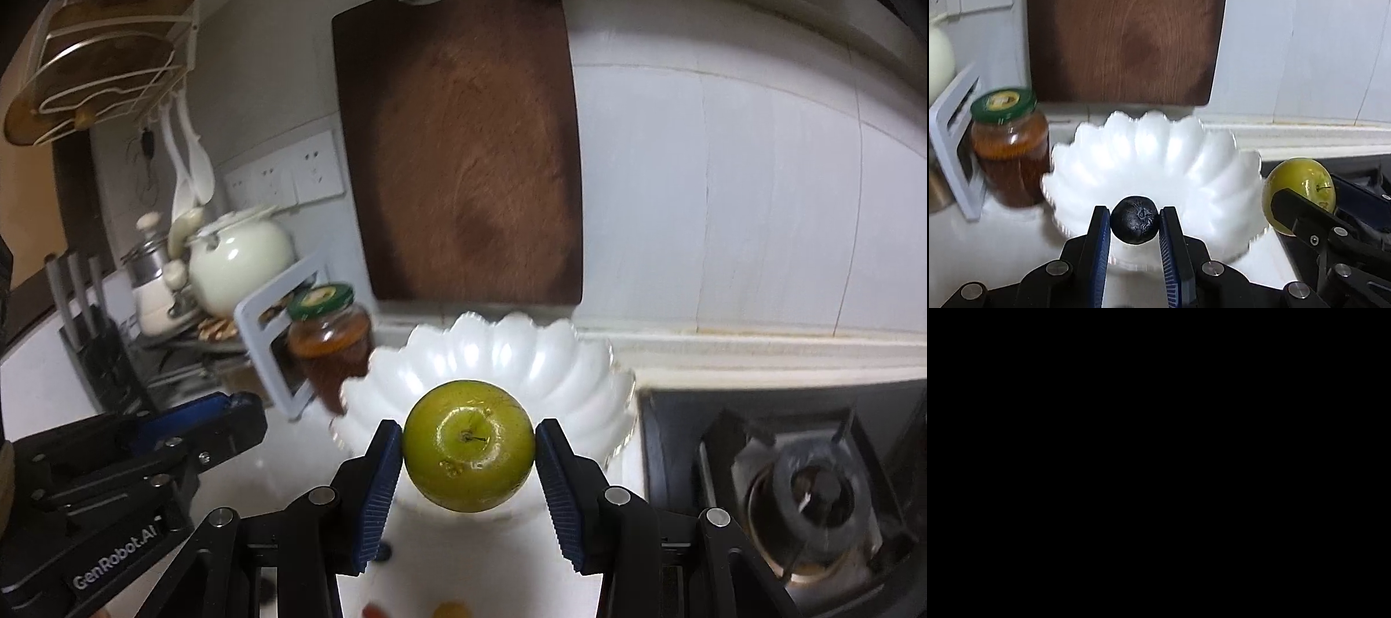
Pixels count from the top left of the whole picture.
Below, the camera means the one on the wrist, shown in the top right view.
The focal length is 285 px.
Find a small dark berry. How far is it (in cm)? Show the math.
Pixel: (1135, 219)
Endpoints: (1135, 196), (1135, 245)
Size in pixels = 245 − 196 = 49 px
Real size ≈ 2.2 cm
Depth = focal length × real size ÷ size in pixels = 285 × 2.2 ÷ 49 = 12.8 cm
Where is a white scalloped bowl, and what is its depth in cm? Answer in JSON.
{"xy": [1184, 151], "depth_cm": 44.5}
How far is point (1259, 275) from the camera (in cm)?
28.7
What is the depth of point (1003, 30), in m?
0.37
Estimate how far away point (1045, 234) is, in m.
0.33
